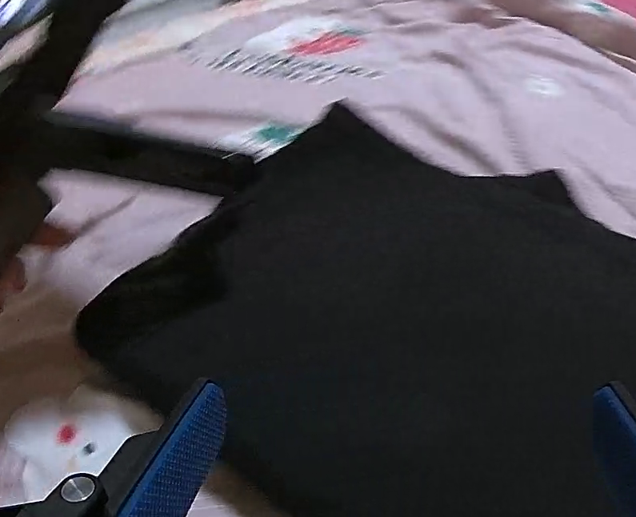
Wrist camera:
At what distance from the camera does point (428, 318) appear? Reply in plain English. In camera coordinates, point (428, 318) has a depth of 20.4 centimetres.
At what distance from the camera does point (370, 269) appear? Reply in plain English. In camera coordinates, point (370, 269) has a depth of 22.4 centimetres.
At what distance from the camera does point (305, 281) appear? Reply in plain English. In camera coordinates, point (305, 281) has a depth of 21.9 centimetres.
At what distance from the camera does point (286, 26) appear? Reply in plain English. In camera coordinates, point (286, 26) has a depth of 59.8 centimetres.
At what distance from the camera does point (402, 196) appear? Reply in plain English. In camera coordinates, point (402, 196) has a depth of 27.0 centimetres.
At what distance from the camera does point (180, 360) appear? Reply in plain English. In camera coordinates, point (180, 360) has a depth of 19.3 centimetres.
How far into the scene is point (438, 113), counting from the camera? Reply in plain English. From the viewpoint of this photo, point (438, 113) is 37.0 centimetres away.
